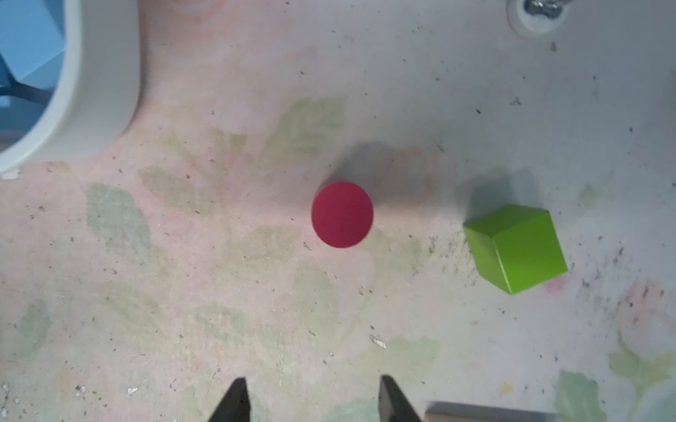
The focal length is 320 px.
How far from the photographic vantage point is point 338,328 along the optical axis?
0.619 ft

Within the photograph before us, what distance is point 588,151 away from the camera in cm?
19.2

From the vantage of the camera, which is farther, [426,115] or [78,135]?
[426,115]

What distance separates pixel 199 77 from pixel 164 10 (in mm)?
37

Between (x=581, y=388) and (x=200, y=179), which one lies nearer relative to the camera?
(x=200, y=179)

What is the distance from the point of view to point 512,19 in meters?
0.179

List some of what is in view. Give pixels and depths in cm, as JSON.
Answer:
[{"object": "red cylinder", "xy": [342, 214], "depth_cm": 15.1}]

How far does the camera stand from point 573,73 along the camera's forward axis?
187 mm

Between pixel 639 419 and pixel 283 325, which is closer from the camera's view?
pixel 283 325

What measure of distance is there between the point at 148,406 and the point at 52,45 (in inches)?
7.42

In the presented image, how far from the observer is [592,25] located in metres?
0.185

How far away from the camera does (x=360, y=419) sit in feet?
0.642

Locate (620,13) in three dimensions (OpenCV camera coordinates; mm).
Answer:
(149, -99, 186)

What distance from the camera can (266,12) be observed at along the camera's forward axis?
16.7 cm

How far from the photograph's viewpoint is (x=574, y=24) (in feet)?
0.606

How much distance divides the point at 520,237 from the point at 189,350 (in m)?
0.188

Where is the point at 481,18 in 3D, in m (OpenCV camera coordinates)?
(0.076, -0.097, 0.179)

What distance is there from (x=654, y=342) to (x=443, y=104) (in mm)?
181
